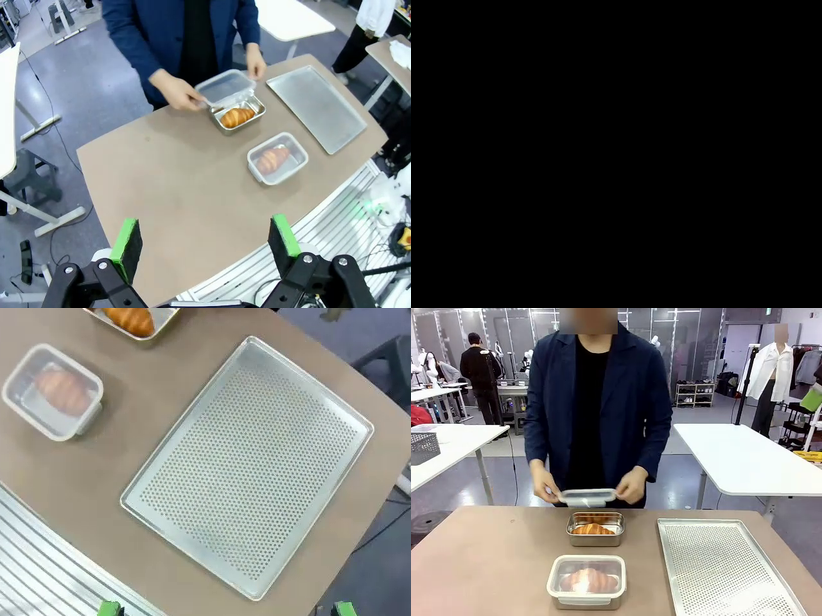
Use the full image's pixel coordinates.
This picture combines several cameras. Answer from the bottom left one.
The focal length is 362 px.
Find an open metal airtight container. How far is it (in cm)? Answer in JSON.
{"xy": [156, 309], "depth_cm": 64.3}
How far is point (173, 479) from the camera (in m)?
0.633
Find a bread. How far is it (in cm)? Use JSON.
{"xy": [127, 311], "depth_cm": 59.6}
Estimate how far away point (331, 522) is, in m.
0.650
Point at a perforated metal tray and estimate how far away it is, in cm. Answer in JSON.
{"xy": [247, 465], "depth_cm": 64.4}
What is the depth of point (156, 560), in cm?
62.6
